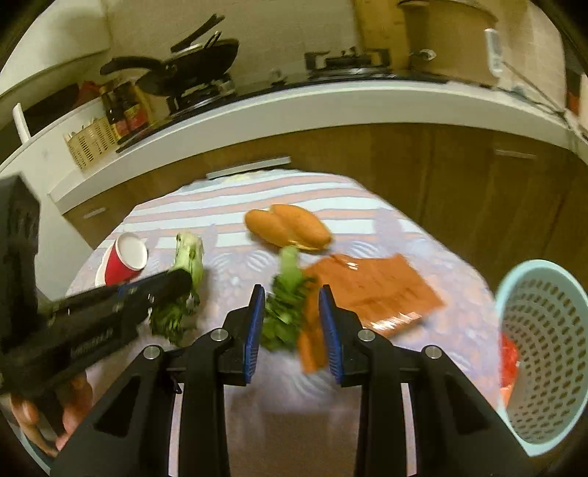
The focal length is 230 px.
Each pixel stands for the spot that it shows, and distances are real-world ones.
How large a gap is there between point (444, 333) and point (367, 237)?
11.2 cm

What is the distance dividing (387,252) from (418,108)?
21.2 cm

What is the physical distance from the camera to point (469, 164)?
0.29 m

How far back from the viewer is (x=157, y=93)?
17.35 inches

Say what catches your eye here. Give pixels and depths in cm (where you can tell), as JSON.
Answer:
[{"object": "orange wrapper", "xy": [371, 289], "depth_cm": 15.2}, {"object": "light blue perforated basket", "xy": [543, 352]}, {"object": "bread roll", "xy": [289, 228], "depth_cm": 19.6}]

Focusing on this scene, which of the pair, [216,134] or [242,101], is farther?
[242,101]

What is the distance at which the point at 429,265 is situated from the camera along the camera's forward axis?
171 millimetres

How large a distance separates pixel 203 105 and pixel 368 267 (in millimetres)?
538

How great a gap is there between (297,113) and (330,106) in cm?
4.5

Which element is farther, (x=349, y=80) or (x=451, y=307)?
(x=349, y=80)

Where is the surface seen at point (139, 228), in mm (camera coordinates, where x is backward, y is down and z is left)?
(-303, -17, 247)

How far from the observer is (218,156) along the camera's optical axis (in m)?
0.33

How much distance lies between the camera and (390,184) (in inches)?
13.63

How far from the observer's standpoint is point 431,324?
138mm

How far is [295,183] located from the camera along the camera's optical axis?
27.9 cm

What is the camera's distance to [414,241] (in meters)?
0.19

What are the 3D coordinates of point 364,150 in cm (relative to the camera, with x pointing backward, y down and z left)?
(-30.9, -13.2, -10.6)

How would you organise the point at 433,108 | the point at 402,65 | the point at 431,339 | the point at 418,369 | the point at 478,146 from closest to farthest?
1. the point at 418,369
2. the point at 431,339
3. the point at 433,108
4. the point at 478,146
5. the point at 402,65
